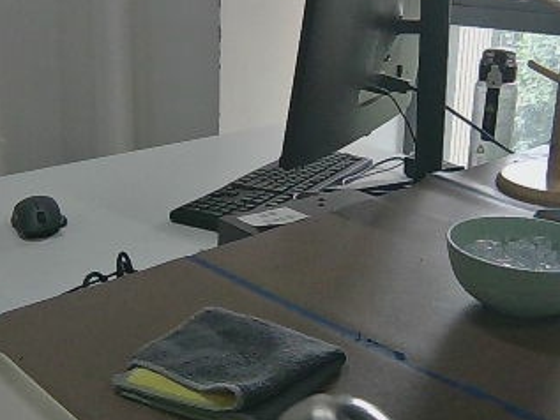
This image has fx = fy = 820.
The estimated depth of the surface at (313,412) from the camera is 12.8 cm.
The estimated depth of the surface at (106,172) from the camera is 149.1 cm.
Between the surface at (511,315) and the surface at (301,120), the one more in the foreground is the surface at (511,315).
